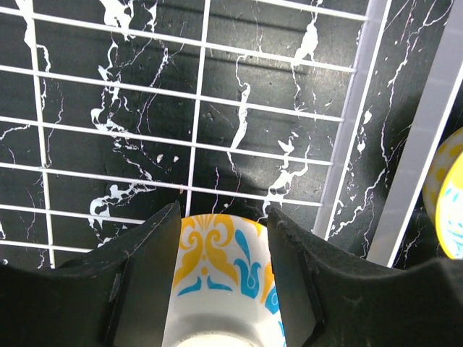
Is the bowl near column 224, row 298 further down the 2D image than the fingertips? yes
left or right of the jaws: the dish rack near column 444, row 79 right
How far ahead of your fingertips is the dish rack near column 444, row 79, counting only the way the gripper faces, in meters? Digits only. 0.008
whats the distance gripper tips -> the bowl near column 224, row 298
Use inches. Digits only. 1.7
